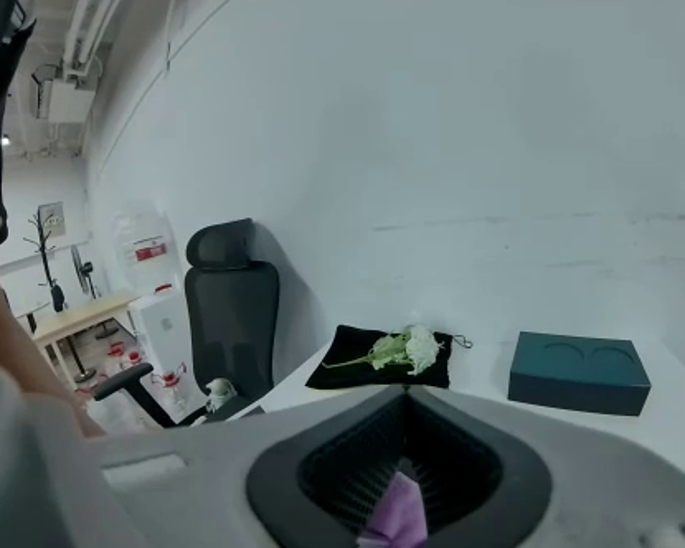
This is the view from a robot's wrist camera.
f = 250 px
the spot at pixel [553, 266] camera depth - 40.9cm
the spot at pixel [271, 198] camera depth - 80.6cm
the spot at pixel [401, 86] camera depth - 48.4cm
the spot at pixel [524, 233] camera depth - 43.0cm
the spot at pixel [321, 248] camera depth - 74.5cm
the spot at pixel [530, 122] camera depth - 35.8cm
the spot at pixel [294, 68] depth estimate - 63.1cm
